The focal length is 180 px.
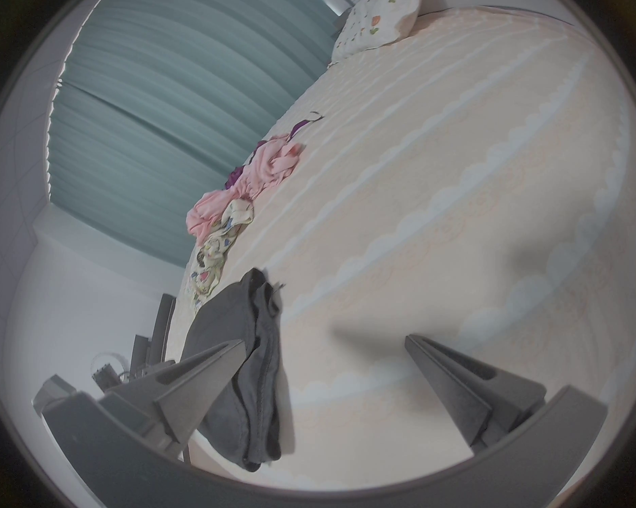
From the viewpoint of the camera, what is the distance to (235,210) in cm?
36.8

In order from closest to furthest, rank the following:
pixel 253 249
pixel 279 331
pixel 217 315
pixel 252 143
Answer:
1. pixel 279 331
2. pixel 217 315
3. pixel 253 249
4. pixel 252 143

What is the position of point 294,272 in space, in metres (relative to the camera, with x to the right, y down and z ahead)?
(-0.025, 0.020, 0.183)

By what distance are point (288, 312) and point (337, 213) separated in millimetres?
109

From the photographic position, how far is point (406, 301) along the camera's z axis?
0.316 ft

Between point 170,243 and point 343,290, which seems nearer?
point 343,290

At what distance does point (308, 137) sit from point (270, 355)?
0.394 m

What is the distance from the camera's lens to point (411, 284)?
9.8 cm

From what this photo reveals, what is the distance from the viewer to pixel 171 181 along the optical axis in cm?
131.4

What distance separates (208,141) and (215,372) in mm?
1744

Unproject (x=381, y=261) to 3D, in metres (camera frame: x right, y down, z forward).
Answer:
(0.045, 0.005, 0.119)

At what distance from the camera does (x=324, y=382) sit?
0.109 m

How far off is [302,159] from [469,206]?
0.290 metres

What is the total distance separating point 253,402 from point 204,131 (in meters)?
1.746

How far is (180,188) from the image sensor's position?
4.573 ft

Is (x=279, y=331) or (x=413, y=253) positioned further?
(x=279, y=331)

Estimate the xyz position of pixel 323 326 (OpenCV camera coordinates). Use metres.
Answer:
(0.004, 0.057, 0.131)

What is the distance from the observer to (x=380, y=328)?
0.100 meters

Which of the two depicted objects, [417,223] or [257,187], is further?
[257,187]

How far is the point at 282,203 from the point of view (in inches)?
10.85

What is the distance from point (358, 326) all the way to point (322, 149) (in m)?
0.261

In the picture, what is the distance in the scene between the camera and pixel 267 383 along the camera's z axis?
0.131m

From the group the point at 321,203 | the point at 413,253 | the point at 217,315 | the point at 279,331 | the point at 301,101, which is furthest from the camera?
the point at 301,101
